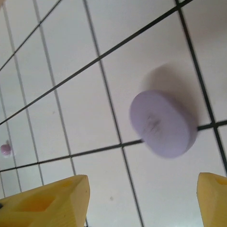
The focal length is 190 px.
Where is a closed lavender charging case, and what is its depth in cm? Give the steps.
Location: (163, 122)
Edge pixels: (135, 96), (188, 149)
Apparent span = sqrt((188 - 135)^2 + (149 - 96)^2) = 75 px
Real span ≈ 5.9 cm
Depth = focal length * real span / apparent span = 190 * 5.9 / 75 = 14.9 cm
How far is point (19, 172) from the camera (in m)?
0.37
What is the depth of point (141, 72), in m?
0.18
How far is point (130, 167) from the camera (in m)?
0.20
